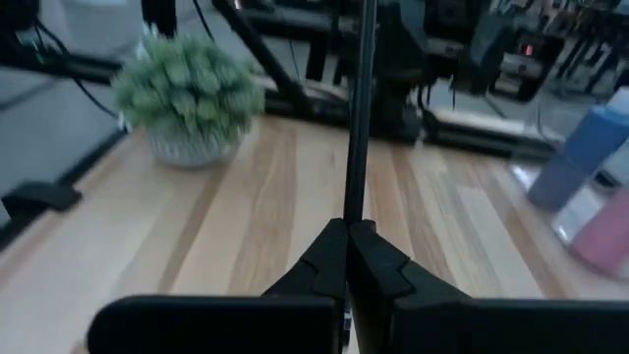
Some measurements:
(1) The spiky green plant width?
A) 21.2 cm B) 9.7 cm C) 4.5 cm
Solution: B) 9.7 cm
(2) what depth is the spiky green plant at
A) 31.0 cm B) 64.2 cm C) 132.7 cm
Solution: A) 31.0 cm
